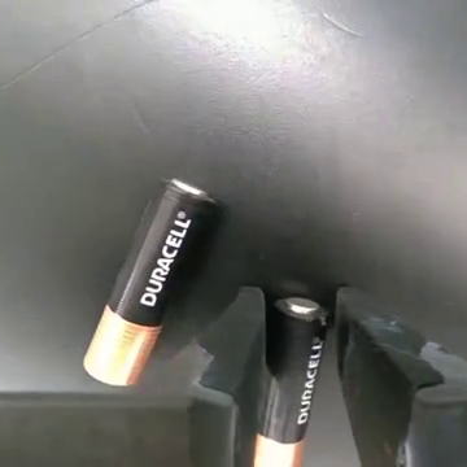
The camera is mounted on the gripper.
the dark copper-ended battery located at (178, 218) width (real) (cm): 1.4
